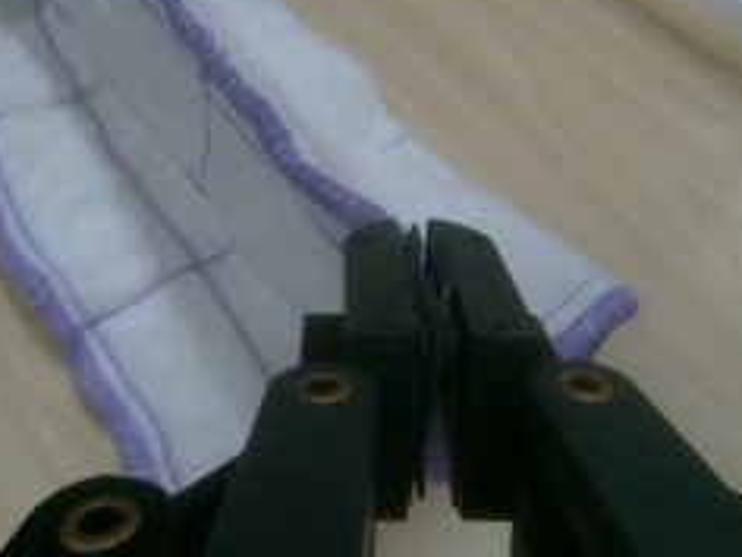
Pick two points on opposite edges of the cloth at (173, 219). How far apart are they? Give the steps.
Actual size ≈ 12.9 cm
Edges: (61, 342), (328, 49)
Size in the image = √((328 - 61)² + (342 - 49)²) = 396 px
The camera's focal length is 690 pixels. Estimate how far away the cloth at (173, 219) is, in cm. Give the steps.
Distance from the camera = focal length × actual size / size in the image = 690 × 12.9 / 396 = 22.5 cm
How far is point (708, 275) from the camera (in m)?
0.205
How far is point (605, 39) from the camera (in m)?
0.269
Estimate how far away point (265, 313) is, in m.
0.187
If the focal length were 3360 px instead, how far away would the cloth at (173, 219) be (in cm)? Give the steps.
Distance from the camera = focal length × actual size / size in the image = 3360 × 12.9 / 396 = 109.5 cm
